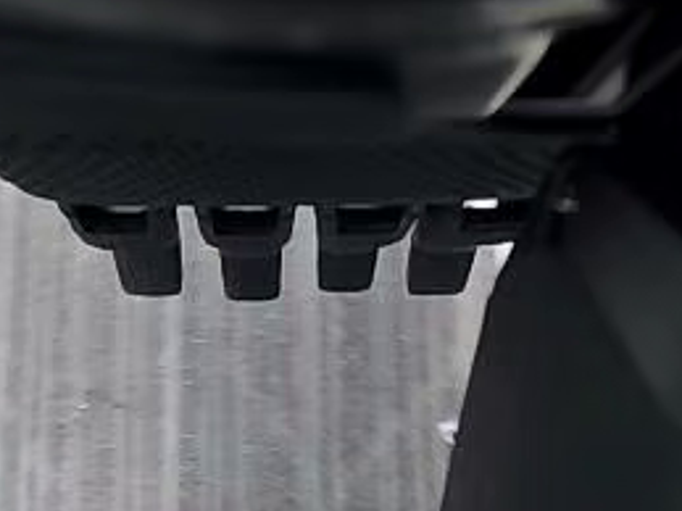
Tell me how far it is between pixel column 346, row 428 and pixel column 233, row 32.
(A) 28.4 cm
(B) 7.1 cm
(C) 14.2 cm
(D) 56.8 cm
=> D
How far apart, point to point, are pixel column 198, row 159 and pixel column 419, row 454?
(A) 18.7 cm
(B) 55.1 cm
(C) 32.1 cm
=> B
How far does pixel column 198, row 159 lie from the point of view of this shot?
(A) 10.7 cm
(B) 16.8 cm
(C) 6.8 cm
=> C
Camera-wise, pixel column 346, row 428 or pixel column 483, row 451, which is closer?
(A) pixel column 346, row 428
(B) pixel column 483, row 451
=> B
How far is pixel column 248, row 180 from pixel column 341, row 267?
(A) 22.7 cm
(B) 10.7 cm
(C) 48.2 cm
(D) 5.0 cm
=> D
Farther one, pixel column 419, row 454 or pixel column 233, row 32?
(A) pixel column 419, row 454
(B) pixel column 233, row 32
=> A
